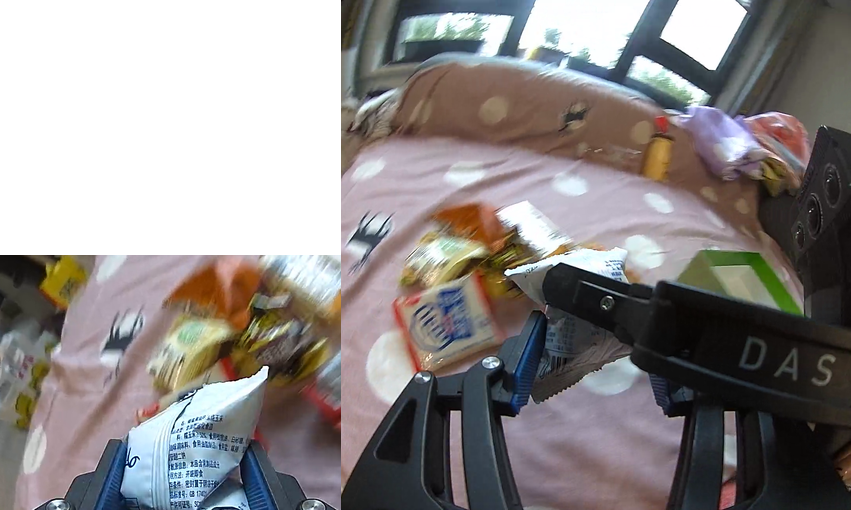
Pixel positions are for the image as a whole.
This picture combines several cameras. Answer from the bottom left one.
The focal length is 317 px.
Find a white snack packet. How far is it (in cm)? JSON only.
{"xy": [200, 441], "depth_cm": 10.1}
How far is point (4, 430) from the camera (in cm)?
148.8
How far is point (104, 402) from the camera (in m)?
0.321
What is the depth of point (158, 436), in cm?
10.5
